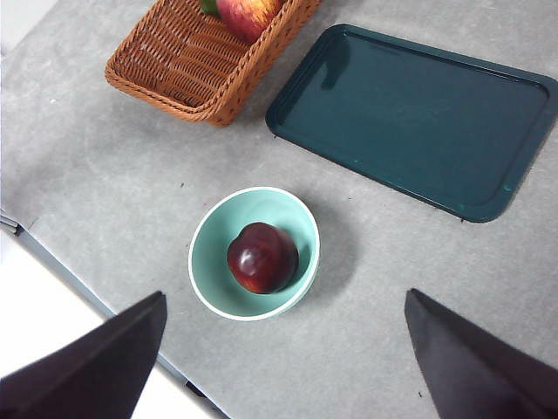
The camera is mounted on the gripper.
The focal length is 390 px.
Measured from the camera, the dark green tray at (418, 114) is 40 cm away.
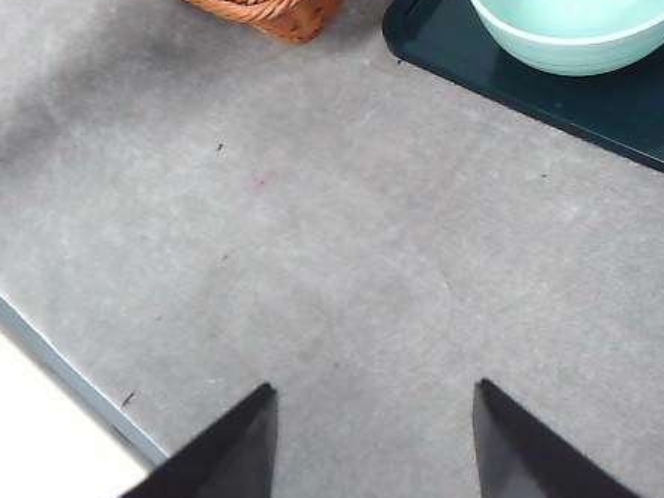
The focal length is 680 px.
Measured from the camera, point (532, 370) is 31 cm away.
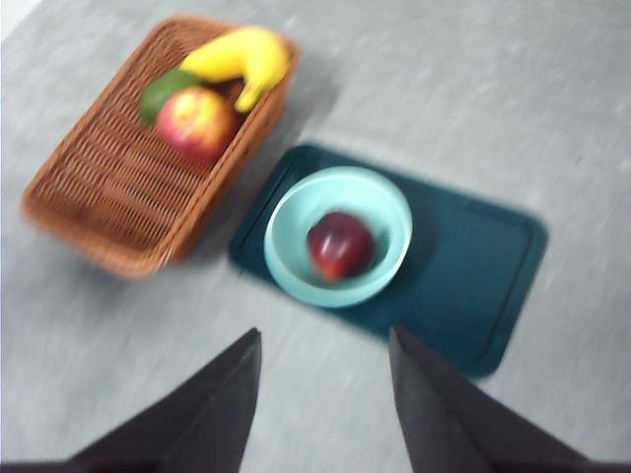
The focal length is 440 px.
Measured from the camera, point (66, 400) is 41 cm away.
